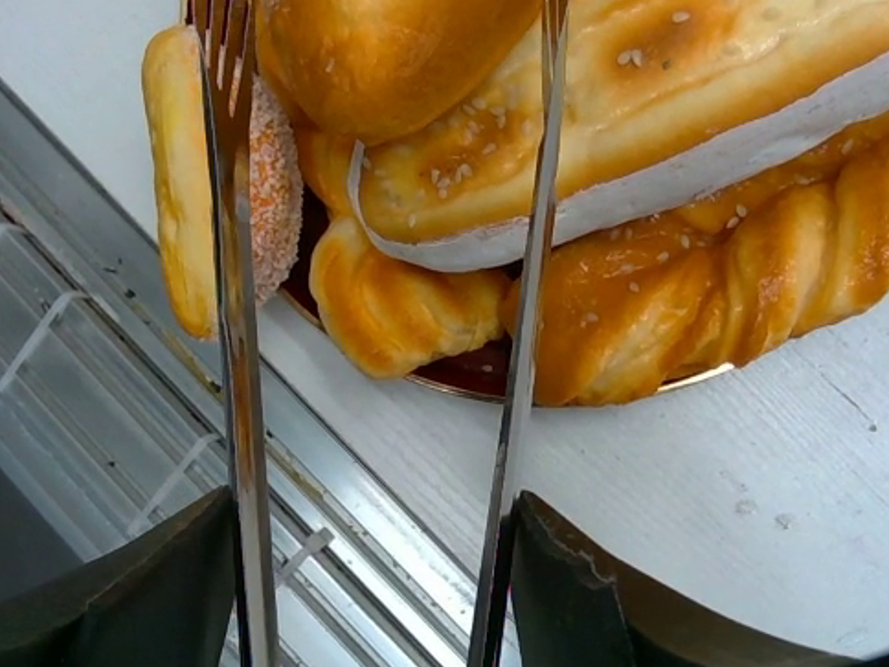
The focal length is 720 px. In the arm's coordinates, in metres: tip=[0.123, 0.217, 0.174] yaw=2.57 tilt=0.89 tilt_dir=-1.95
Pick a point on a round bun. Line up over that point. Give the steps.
Round bun: at (386, 37)
Where the gripper would land: (476, 457)
Gap right in the image ≈ -0.008 m
Gap up in the image ≈ 0.115 m
Image right, in the arm's axes = (cos(yaw), sin(yaw)) = (cos(2.57), sin(2.57)) = (-0.841, 0.541)
Image up, in the arm's axes = (-sin(yaw), cos(yaw)) = (-0.541, -0.841)
Move = gap right × image right + gap up × image up = -0.008 × (-0.841, 0.541) + 0.115 × (-0.541, -0.841) = (-0.055, -0.101) m
New position = tip + move = (0.123, 0.217) + (-0.055, -0.101) = (0.068, 0.116) m
Distance to move = √((-0.055)² + (-0.101)²) = 0.115 m
Lined up already (within 0.02 m)? 0.115 ≥ 0.02, so no
